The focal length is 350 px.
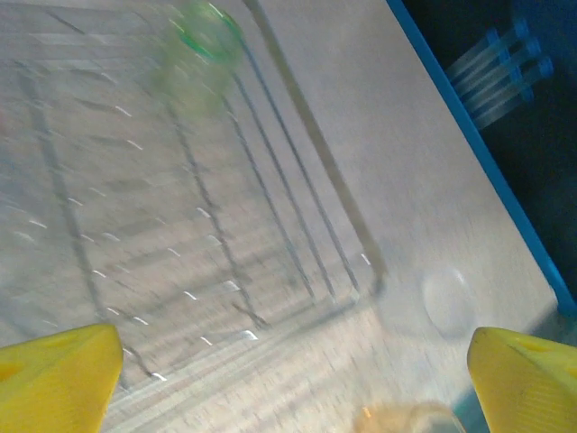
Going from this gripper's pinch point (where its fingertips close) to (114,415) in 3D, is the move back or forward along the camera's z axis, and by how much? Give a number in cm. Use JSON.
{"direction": "forward", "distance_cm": 16.0}

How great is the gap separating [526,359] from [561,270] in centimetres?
66.7

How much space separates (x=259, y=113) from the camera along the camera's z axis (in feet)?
1.37

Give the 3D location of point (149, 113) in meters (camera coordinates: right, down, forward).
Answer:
(-0.141, -0.104, 0.354)

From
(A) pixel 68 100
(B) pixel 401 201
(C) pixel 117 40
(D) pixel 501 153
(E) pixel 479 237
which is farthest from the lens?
(D) pixel 501 153

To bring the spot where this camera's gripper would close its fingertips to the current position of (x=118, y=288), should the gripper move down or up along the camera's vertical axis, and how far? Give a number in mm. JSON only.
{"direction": "down", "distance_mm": 25}

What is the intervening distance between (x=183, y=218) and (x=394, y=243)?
0.844ft

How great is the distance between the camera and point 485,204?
0.56 metres

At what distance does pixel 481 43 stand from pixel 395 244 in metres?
0.43

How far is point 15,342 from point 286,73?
40.1 cm

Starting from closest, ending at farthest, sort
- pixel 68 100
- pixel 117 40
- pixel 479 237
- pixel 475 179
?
pixel 68 100 → pixel 117 40 → pixel 479 237 → pixel 475 179

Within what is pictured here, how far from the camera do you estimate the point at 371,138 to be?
0.49 meters

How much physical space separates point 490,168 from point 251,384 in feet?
1.82

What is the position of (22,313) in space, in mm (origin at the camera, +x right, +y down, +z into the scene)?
(-193, 71, 251)

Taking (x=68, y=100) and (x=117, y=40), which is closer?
(x=68, y=100)

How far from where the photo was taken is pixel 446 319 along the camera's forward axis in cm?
43.0

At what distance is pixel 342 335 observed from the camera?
14.16 inches

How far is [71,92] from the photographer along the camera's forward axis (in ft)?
1.07

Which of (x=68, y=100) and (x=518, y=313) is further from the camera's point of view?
(x=518, y=313)

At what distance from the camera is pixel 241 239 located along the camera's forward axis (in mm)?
348

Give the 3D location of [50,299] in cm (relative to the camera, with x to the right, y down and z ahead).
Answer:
(-17.9, 6.3, 26.2)

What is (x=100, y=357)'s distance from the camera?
0.09 meters

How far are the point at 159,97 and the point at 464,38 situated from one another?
21.95 inches

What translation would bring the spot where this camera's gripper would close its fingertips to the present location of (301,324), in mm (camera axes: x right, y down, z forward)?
(12, 72, 251)

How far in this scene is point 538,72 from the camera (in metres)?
0.55

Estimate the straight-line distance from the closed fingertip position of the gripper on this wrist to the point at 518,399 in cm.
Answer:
5.2

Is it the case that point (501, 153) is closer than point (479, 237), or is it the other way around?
point (479, 237)
